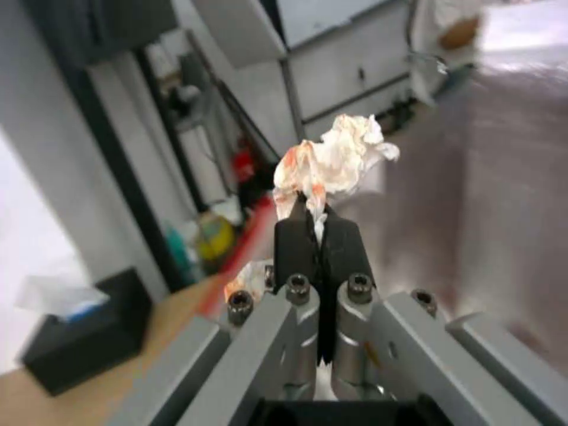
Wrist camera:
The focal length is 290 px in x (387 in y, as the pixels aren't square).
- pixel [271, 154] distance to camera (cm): 305.5
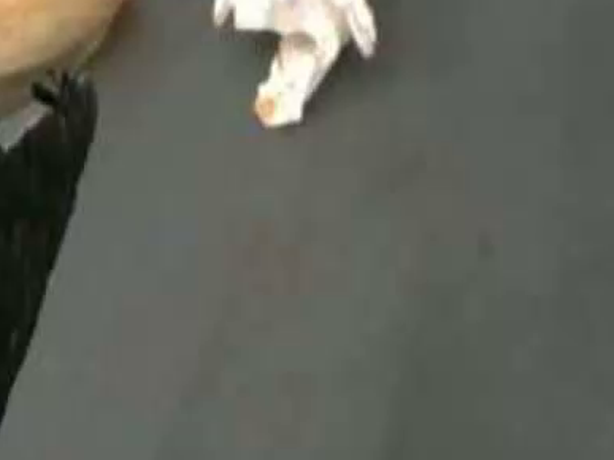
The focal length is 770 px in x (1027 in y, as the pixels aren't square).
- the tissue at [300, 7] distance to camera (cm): 27.4
